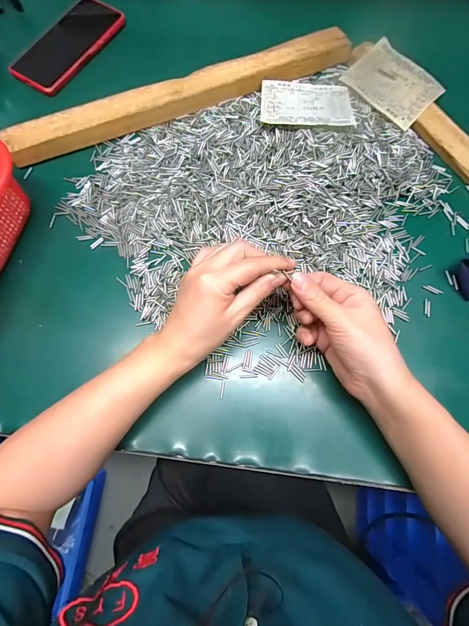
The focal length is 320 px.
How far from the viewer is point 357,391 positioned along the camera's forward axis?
270 mm

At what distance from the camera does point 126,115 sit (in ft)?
1.255

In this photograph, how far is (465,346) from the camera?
33.1 cm

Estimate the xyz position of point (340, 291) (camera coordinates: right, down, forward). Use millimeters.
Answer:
(94, -19, 280)

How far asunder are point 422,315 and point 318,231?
0.145 m

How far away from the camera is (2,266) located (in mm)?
348

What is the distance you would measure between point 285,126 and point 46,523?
46.8 centimetres

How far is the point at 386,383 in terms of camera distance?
0.247m

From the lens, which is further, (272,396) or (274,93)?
(274,93)

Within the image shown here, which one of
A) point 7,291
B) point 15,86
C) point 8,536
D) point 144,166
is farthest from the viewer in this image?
point 15,86

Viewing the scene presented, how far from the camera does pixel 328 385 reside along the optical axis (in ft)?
1.054

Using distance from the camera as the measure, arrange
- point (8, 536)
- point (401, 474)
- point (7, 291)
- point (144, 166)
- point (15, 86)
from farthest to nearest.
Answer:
point (15, 86), point (144, 166), point (7, 291), point (401, 474), point (8, 536)

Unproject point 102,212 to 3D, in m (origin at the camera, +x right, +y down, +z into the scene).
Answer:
(-0.156, -0.118, 0.374)

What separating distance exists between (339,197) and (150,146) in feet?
0.778

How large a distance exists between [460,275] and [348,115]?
0.732 ft

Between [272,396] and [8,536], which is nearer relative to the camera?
[8,536]

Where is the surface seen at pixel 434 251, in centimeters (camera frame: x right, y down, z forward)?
(22.7, -7.0, 35.9)

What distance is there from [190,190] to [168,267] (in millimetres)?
96

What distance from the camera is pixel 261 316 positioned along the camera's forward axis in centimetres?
33.9

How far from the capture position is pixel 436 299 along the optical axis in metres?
0.343

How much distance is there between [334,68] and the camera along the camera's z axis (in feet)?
1.410

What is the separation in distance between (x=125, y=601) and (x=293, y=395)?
7.95 inches

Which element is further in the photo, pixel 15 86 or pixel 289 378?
pixel 15 86
